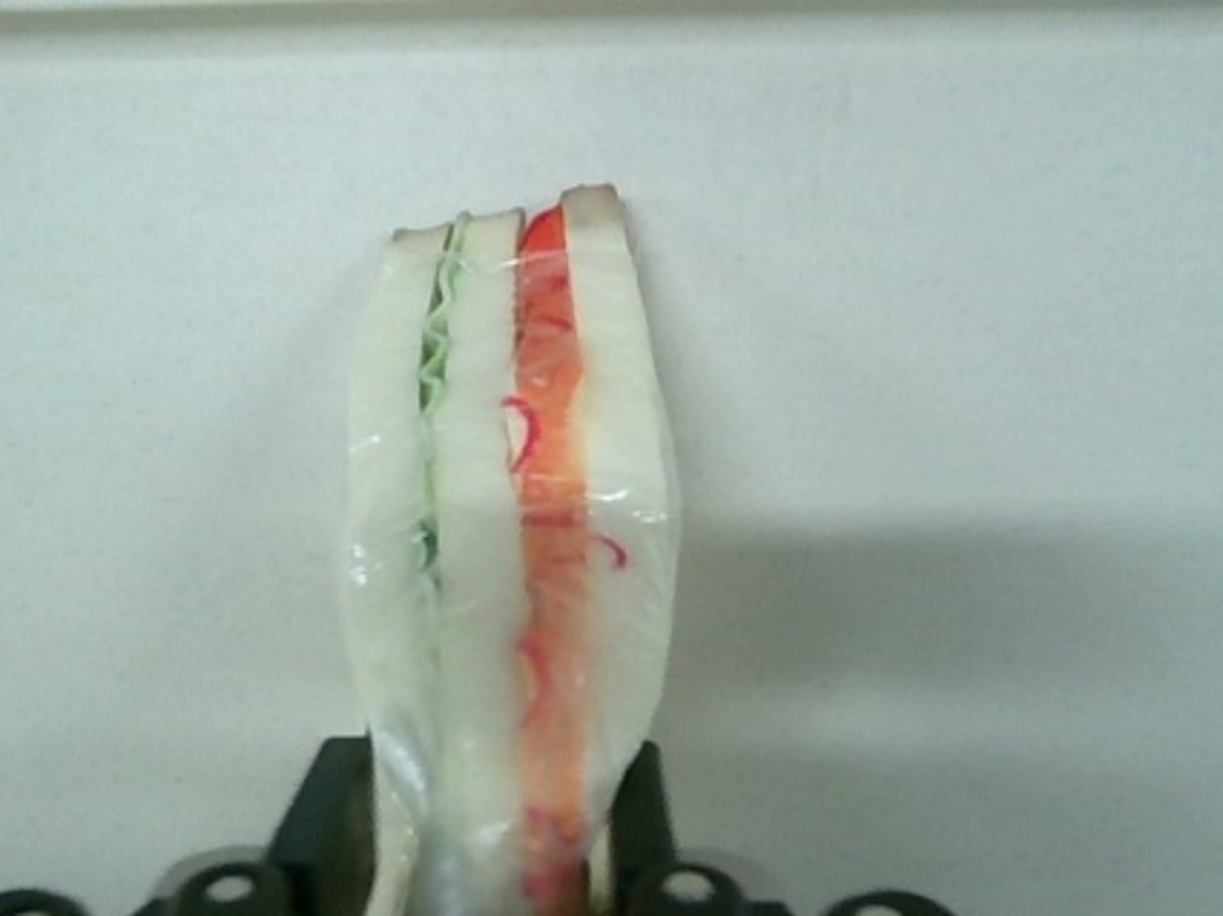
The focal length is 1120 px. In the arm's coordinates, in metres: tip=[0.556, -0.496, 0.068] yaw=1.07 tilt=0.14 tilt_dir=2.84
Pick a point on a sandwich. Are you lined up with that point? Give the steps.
Sandwich: pixel (509, 515)
Going straight down, the gripper lands at: (493, 796)
Offset right in the image ≈ 0.004 m
Offset up in the image ≈ 0.043 m
Image right, in the arm's axes = (cos(yaw), sin(yaw)) = (cos(1.07), sin(1.07)) = (0.480, 0.877)
Image up, in the arm's axes = (-sin(yaw), cos(yaw)) = (-0.877, 0.480)
Move = offset right · image right + offset up · image up = 0.004 · (0.480, 0.877) + 0.043 · (-0.877, 0.480) = (-0.036, 0.024) m
Goal = tip + move = (0.556, -0.496) + (-0.036, 0.024) = (0.520, -0.472) m
Length of the move = √((-0.036)² + 0.024²) = 0.043 m
Lined up (within 0.02 m)? 0.043 ≥ 0.02, so no
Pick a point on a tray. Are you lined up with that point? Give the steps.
Tray: pixel (1083, 311)
Going straight down, the gripper lands at: (493, 796)
Offset right in the image ≈ 0.113 m
Offset up in the image ≈ 0.075 m
Image right, in the arm's axes = (cos(yaw), sin(yaw)) = (cos(1.07), sin(1.07)) = (0.480, 0.877)
Image up, in the arm's axes = (-sin(yaw), cos(yaw)) = (-0.877, 0.480)
Move = offset right · image right + offset up · image up = 0.113 · (0.480, 0.877) + 0.075 · (-0.877, 0.480) = (-0.012, 0.135) m
Goal = tip + move = (0.556, -0.496) + (-0.012, 0.135) = (0.544, -0.361) m
Length of the move = √((-0.012)² + 0.135²) = 0.136 m
Lined up (within 0.02 m)? 0.136 ≥ 0.02, so no
